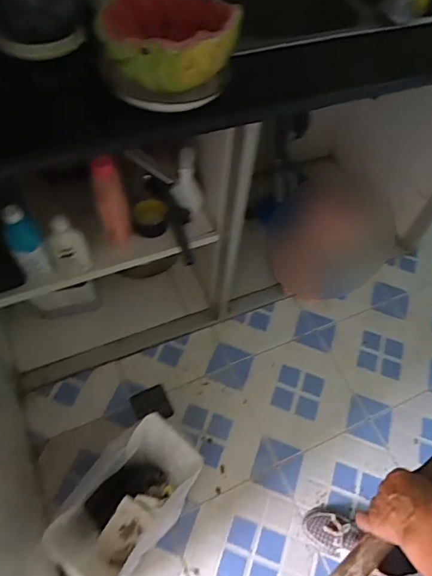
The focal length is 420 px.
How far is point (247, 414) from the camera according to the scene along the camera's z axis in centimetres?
120.2

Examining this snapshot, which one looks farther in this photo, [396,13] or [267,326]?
[267,326]

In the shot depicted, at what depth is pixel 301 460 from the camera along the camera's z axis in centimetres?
113.8

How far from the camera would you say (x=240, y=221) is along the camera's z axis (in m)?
1.409

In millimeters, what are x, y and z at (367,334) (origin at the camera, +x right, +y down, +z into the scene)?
(489, 149, 1362)

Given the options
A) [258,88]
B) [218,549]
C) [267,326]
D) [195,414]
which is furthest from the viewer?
[267,326]

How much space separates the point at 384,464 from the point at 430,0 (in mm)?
1130

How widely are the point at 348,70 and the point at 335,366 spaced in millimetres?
826

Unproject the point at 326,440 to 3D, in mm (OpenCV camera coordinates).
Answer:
(306, 418, 1172)

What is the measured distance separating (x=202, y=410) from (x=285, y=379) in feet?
0.866

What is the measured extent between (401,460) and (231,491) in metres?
0.469

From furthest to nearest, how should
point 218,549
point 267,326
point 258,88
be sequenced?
1. point 267,326
2. point 218,549
3. point 258,88

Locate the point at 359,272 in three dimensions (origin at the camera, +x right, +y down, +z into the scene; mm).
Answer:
(603, -64, 1760)

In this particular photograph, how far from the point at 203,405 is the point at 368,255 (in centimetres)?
96.9

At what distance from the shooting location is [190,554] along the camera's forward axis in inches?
40.31

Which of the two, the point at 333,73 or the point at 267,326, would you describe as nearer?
the point at 333,73

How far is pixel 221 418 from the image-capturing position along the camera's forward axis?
1193 millimetres

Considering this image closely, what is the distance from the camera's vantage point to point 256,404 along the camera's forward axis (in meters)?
1.219

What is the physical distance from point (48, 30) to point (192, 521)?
1092 millimetres

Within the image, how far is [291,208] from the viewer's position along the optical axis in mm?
1595

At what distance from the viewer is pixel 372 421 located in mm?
1218

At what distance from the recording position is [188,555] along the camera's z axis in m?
1.022

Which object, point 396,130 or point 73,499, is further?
point 396,130
